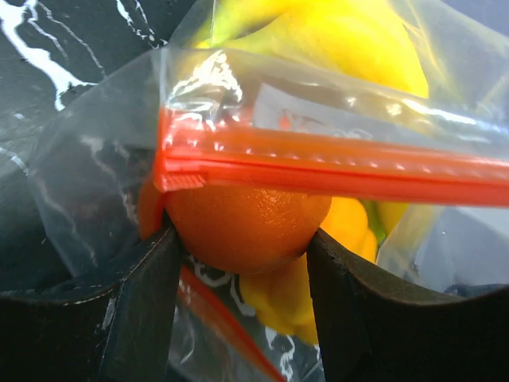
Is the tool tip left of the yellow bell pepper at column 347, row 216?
Yes.
